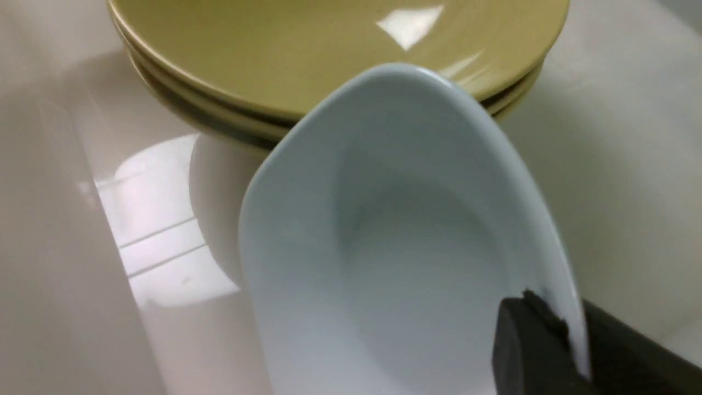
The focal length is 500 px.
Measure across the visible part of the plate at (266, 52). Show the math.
Actual size ≈ 17.9 cm
Opposite edges: (154, 60), (539, 60)
Size in pixels = 539 - 154 = 385 px
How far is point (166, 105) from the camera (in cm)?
23.3
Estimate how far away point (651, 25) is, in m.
0.416
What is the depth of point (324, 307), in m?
0.192
